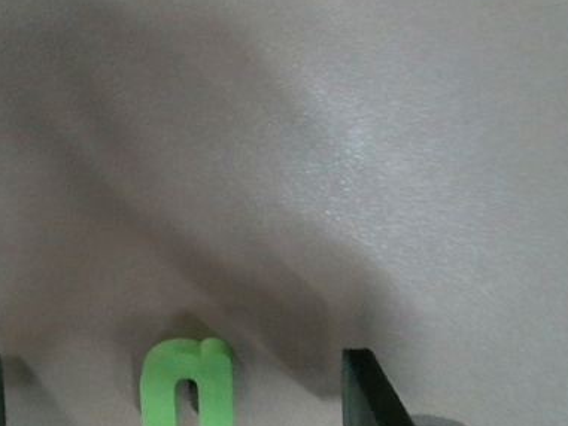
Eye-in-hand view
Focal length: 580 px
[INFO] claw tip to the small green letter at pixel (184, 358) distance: 0.9 in.
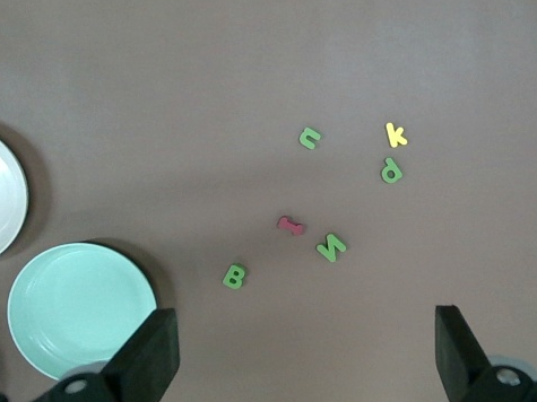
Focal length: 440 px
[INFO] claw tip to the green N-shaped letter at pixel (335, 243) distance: 17.2 in.
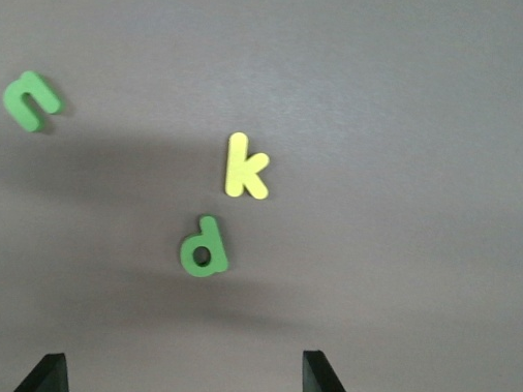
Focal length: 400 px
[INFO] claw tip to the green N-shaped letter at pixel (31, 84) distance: 5.9 in.
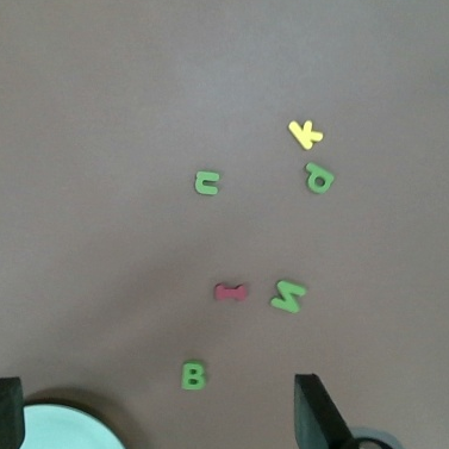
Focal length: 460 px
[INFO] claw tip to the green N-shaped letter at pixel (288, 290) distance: 14.1 in.
